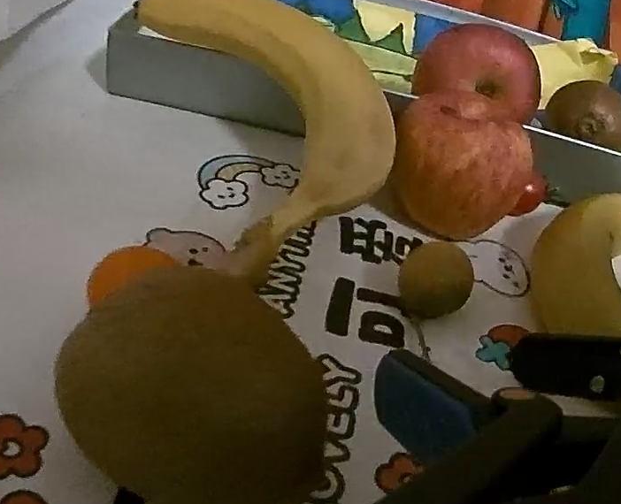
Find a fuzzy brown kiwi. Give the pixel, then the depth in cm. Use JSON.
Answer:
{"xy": [191, 393], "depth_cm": 13.2}

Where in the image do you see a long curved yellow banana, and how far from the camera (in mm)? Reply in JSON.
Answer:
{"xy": [324, 105], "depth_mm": 262}

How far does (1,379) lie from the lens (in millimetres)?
166

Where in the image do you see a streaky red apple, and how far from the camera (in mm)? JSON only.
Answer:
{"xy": [461, 171], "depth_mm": 255}

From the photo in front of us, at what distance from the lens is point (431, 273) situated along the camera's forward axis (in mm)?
228

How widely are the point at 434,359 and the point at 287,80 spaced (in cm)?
13.5

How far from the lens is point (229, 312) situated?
144 mm

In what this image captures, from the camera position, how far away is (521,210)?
31.1 centimetres

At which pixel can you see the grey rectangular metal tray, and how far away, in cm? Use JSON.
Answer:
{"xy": [195, 83], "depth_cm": 32.2}

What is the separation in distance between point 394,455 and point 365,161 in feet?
0.374

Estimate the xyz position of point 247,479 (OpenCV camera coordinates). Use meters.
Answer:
(-0.012, 0.049, 0.135)

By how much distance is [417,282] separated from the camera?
0.747 feet

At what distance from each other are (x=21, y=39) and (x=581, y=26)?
79.3cm

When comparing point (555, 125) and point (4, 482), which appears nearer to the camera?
point (4, 482)

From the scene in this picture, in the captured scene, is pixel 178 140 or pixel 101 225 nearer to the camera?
pixel 101 225

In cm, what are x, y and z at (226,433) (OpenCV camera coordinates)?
(-1.6, 3.8, 13.2)

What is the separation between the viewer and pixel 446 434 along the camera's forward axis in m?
0.116

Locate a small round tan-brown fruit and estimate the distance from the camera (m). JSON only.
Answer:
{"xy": [436, 278], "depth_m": 0.227}

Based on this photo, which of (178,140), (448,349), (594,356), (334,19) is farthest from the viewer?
(334,19)

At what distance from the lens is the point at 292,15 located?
0.948 ft

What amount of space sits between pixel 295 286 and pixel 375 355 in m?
0.040

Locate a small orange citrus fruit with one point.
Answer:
(129, 271)

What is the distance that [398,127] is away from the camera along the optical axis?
0.906ft
